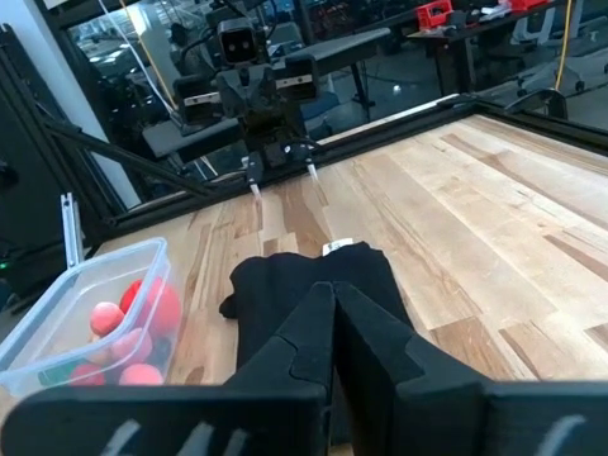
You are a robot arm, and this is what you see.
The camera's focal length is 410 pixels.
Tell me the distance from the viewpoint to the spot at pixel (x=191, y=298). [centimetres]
48.2 cm
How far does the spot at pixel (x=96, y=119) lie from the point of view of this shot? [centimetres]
365.2 cm
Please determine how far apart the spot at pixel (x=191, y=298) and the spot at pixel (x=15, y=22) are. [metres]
3.828 m
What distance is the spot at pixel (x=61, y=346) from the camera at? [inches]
15.4 in
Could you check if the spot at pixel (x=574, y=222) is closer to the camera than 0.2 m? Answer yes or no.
no
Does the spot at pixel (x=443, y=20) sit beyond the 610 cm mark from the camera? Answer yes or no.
no
